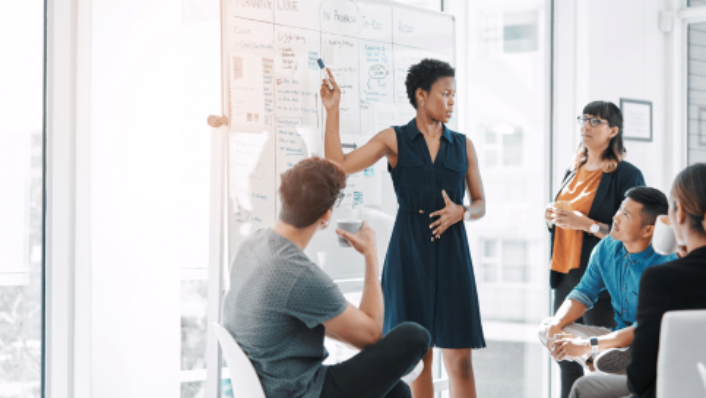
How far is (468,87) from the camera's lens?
4554 mm

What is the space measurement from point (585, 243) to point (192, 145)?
1665mm

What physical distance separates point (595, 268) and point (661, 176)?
285 centimetres

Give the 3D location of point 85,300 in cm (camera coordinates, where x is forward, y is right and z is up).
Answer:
(289, -93, -35)

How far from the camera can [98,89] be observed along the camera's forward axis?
2.91 meters

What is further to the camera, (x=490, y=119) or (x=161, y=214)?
(x=490, y=119)

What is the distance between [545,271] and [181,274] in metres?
2.35

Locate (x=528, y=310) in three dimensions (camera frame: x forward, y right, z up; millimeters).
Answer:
(4777, 1042, -664)

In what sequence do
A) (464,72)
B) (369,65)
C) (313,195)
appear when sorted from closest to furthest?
(313,195) < (369,65) < (464,72)

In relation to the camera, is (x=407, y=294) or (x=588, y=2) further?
(x=588, y=2)

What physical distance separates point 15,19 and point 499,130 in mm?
2720

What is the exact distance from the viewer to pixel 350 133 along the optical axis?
3230 millimetres

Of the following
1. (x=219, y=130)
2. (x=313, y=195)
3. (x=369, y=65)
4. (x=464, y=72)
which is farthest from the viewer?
(x=464, y=72)

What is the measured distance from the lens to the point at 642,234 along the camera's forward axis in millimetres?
2528

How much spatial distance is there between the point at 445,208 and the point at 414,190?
0.13 metres

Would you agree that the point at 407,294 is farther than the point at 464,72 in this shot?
No

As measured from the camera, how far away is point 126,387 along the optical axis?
293 centimetres

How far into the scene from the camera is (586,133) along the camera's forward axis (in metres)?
3.36

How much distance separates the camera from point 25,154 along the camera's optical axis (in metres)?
2.91

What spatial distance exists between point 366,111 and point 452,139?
42 cm

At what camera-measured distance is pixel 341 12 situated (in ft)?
10.5

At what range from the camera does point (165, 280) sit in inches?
121

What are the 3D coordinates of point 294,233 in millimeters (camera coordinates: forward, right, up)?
(2279, -162, -96)
